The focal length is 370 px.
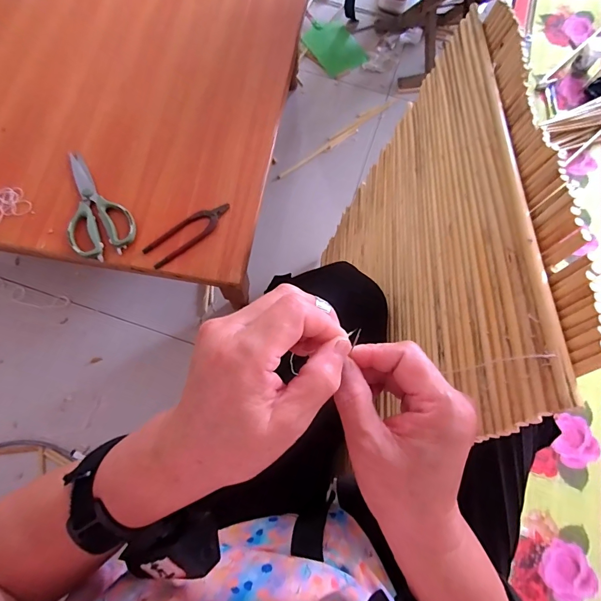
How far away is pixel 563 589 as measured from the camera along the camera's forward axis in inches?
26.10

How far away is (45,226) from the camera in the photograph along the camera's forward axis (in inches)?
23.98

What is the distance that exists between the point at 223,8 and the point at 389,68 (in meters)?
0.49

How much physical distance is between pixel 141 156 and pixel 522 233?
0.63 meters

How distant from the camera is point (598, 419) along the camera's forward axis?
2.441 ft

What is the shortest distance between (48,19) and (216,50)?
363 millimetres

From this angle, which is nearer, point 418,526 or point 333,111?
point 418,526

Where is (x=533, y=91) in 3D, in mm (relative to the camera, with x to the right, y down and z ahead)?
(619, -554, 987)

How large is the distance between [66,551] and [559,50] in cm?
146.7

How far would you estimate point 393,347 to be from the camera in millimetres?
214

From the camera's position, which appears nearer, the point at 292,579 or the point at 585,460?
the point at 292,579

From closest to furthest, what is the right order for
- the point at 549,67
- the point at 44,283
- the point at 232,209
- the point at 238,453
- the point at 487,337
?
the point at 238,453 → the point at 487,337 → the point at 232,209 → the point at 44,283 → the point at 549,67

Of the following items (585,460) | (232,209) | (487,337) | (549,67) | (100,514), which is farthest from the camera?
(549,67)

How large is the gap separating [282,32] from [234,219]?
1.420 ft

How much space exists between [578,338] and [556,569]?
719 millimetres

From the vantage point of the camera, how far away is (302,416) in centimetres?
18.9

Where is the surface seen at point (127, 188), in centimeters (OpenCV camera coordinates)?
(-29.5, -19.1, 63.7)

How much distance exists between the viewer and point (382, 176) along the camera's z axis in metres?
0.58

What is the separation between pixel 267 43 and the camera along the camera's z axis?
735 mm

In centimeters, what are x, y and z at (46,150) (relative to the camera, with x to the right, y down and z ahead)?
(-43.9, -26.0, 64.3)

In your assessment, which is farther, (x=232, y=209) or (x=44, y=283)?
(x=44, y=283)

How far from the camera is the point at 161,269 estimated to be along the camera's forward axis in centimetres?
59.0

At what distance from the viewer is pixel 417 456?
0.19 meters
